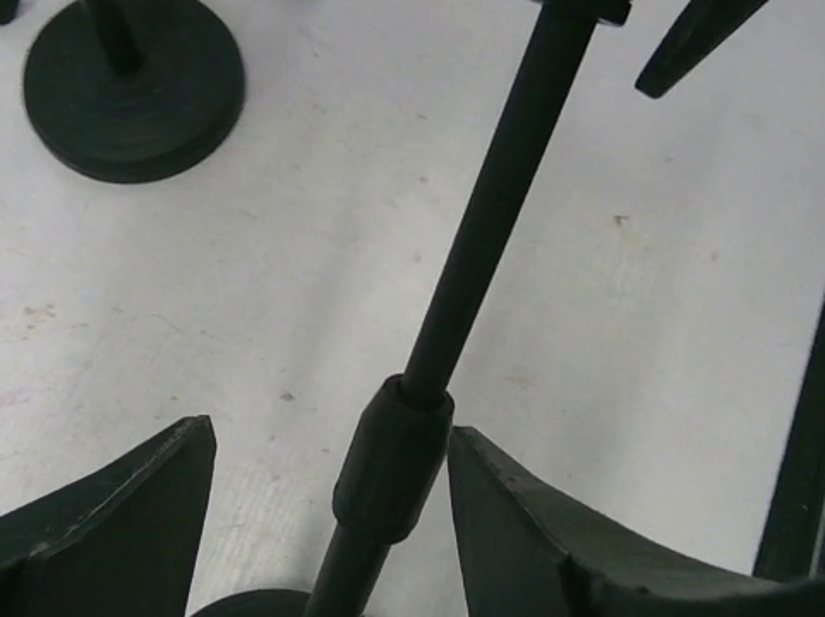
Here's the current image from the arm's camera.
Q: In 3D, how far are the fingertips from the round-base stand at (x=144, y=125)?
A: 250 mm
